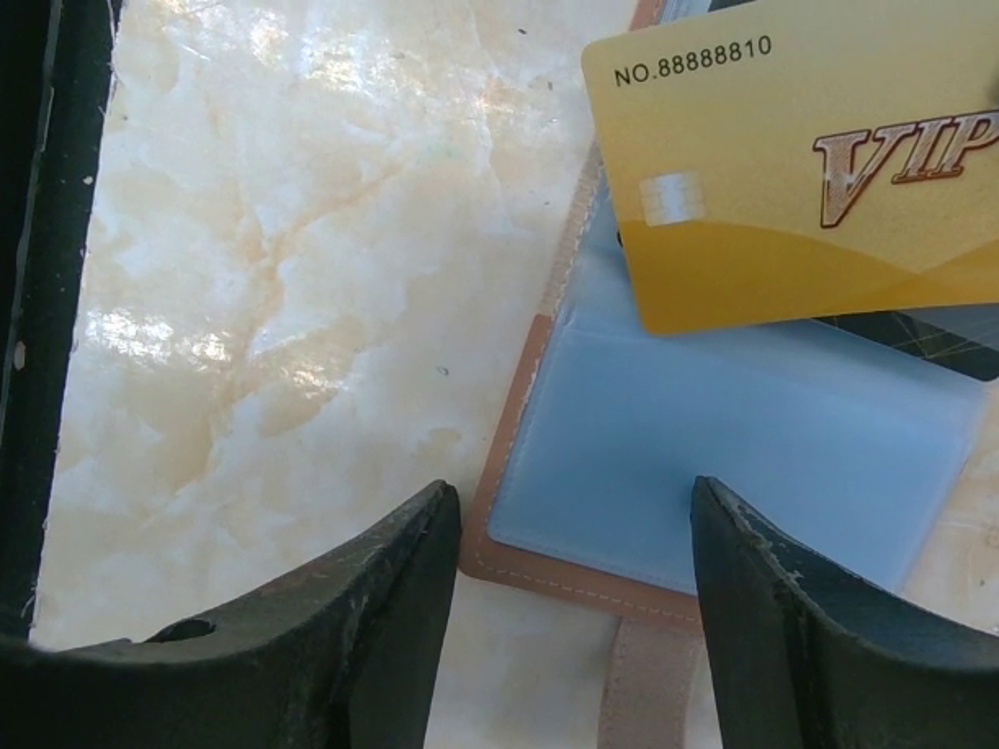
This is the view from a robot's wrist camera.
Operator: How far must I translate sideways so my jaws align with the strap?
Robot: right: 0.7 inches
